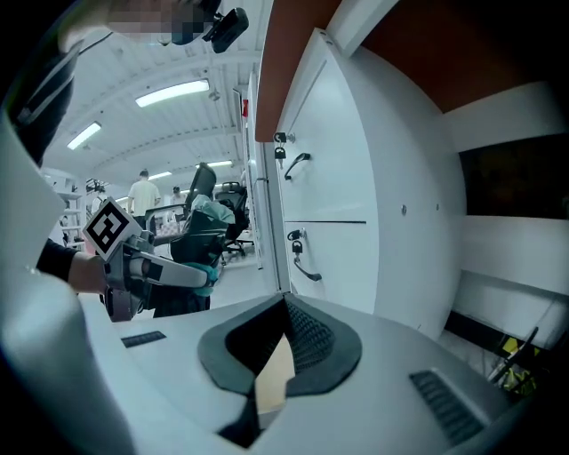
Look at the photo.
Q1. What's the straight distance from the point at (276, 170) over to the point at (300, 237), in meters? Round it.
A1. My estimate is 0.54 m.

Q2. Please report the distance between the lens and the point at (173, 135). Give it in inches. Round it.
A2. The depth is 96 in.

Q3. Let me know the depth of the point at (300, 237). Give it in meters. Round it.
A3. Somewhere near 0.26 m.

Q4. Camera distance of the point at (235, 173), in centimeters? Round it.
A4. Close to 385 cm.

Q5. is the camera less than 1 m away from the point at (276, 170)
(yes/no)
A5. Yes.

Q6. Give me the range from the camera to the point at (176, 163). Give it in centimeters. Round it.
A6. Approximately 353 cm.

